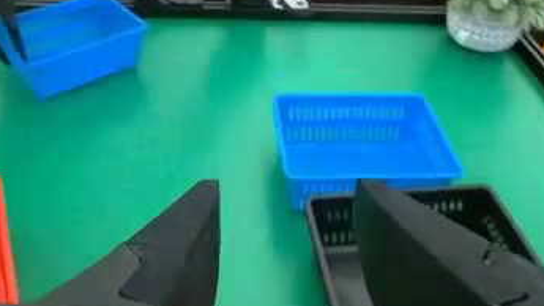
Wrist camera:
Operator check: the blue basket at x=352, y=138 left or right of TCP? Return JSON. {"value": "right"}
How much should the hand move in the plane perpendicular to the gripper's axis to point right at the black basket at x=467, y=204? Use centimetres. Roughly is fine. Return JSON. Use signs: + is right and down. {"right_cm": 17, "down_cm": 15}
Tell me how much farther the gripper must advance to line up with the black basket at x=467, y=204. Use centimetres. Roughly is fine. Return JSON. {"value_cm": 25}
